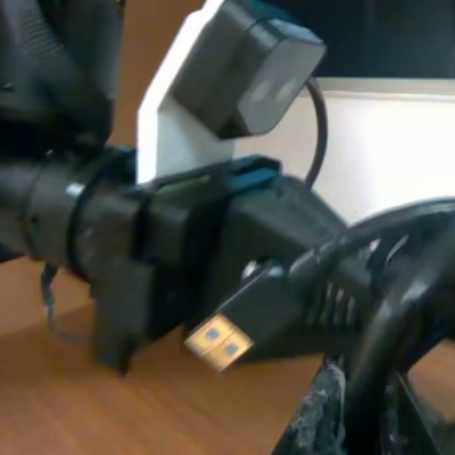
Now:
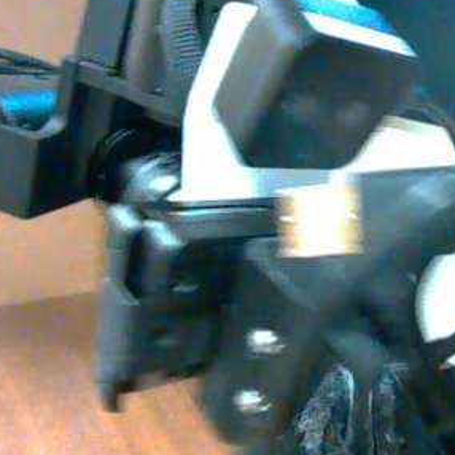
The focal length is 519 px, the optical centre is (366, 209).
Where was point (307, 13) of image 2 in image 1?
moved
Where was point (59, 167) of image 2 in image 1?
moved
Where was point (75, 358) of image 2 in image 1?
[30, 394]
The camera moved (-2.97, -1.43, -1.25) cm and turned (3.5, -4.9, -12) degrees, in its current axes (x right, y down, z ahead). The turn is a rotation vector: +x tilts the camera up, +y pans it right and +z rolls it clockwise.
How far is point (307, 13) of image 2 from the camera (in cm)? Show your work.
In image 1: it moved, so can't triangulate
Depth by eye ≈ 12.4 cm
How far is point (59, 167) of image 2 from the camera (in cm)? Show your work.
In image 1: it moved, so can't triangulate
Depth by eye ≈ 21.4 cm
